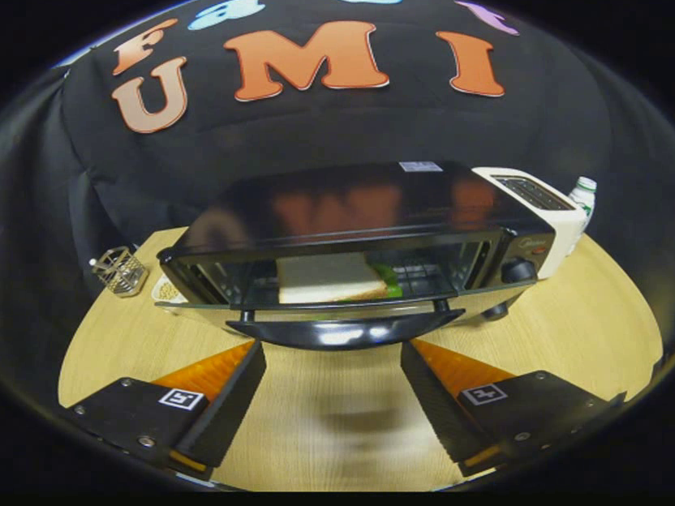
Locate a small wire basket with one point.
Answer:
(120, 271)

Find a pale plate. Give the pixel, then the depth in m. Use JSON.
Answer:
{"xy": [167, 288], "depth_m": 0.470}

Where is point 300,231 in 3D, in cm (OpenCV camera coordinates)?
(-3.2, -2.1, 22.6)

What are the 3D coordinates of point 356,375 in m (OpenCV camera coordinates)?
(0.024, 0.170, 0.289)

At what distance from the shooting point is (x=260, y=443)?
0.214 metres

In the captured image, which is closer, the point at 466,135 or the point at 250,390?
the point at 250,390

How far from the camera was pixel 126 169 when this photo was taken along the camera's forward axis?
629mm

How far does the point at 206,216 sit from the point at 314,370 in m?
0.254

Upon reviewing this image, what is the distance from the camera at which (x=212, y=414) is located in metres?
0.068

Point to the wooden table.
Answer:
(584, 332)

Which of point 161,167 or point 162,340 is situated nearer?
point 162,340

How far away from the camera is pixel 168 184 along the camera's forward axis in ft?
2.241

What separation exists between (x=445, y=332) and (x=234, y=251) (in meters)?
0.288

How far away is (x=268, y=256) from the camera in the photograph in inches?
8.49

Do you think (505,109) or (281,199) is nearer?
(281,199)

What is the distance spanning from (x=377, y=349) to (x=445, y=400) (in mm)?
256

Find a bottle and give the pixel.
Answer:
[582,195]

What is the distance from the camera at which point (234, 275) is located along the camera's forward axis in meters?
0.317

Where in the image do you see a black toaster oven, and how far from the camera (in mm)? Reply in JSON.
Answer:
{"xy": [365, 212], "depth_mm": 242}

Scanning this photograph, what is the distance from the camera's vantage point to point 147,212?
0.754 meters

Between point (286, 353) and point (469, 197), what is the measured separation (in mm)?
314

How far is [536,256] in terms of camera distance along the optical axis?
0.206 m

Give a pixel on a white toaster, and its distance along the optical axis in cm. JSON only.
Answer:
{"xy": [539, 208], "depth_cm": 29.7}
